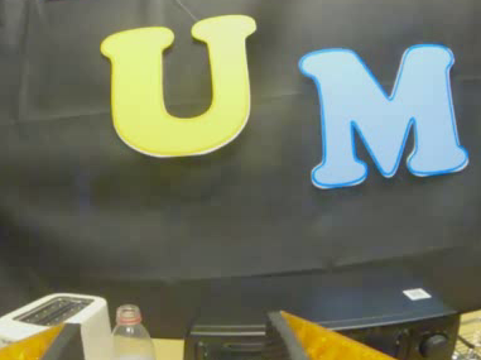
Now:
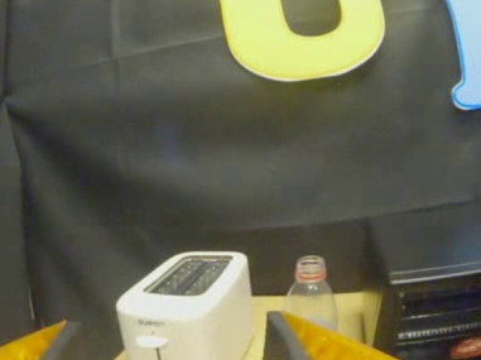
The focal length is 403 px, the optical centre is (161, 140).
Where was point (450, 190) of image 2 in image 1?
[304, 256]
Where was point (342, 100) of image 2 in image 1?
[209, 174]
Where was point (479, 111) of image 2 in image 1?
[337, 190]
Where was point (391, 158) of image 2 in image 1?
[248, 226]
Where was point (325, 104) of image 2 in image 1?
[193, 177]
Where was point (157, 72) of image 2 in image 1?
[52, 136]
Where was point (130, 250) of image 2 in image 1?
[21, 287]
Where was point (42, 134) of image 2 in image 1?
out of view
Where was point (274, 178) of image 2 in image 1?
[143, 236]
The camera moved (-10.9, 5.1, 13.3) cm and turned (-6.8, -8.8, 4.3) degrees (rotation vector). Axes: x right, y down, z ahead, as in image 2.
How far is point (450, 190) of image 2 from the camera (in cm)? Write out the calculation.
Match in image 1: (304, 256)
Lens distortion: too large to triangulate
Estimated depth ≈ 61.7 cm
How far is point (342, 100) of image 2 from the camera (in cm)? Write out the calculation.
Match in image 1: (209, 174)
Lens distortion: too large to triangulate
Estimated depth ≈ 69.8 cm
